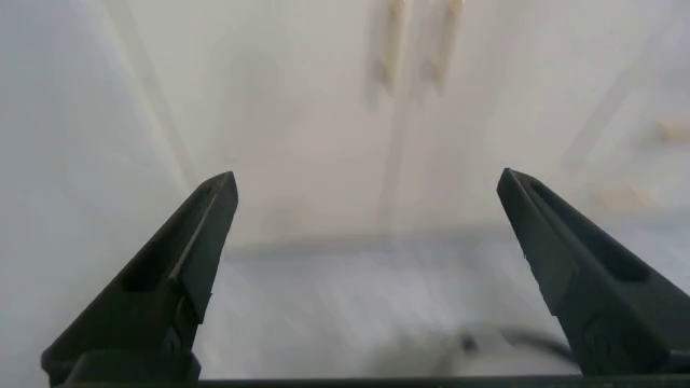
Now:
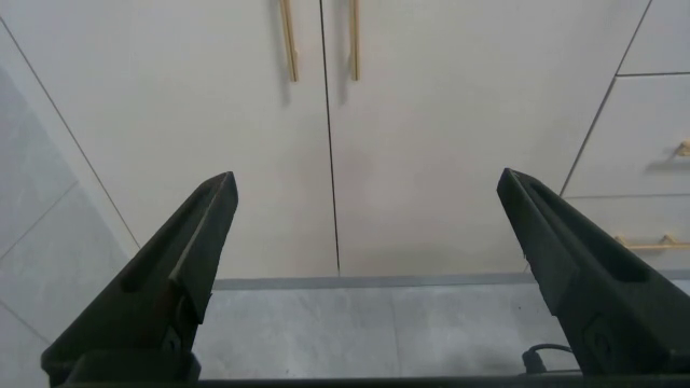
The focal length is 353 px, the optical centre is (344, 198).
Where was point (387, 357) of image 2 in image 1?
[416, 299]
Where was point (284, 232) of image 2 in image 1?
[339, 207]
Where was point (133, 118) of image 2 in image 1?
[233, 121]
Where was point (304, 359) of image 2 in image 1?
[350, 307]
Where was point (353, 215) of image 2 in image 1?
[399, 191]
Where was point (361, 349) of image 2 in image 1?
[395, 295]
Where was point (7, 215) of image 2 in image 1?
[138, 213]
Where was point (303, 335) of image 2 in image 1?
[345, 288]
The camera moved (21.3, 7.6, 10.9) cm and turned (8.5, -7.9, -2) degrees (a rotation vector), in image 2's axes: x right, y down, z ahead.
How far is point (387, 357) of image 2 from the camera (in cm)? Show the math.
Same point in image 1: (416, 299)
Lens distortion: small
Corrected for the turn = (416, 299) rotated by (-8.5, 7.9, 2) degrees = (470, 368)
Parallax in x = 470 - 387 = 83 px
Pixels from centre = 470 - 344 = 126 px
Depth = (focal length · move right - pixels from centre · move ahead) / parallax = (353 · 21.3 - 126 · 10.9) / 83 = (7518.9 - 1373.4) / 83 = 6145.5 / 83 = 74.0 cm
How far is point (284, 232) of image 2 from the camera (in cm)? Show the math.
Same point in image 1: (339, 207)
Lens distortion: small
Corrected for the turn = (339, 207) rotated by (-8.5, 7.9, 2) degrees = (387, 261)
Parallax in x = 387 - 284 = 103 px
Pixels from centre = 387 - 344 = 43 px
Depth = (focal length · move right - pixels from centre · move ahead) / parallax = (353 · 21.3 - 43 · 10.9) / 103 = (7518.9 - 468.7) / 103 = 7050.2 / 103 = 68.4 cm
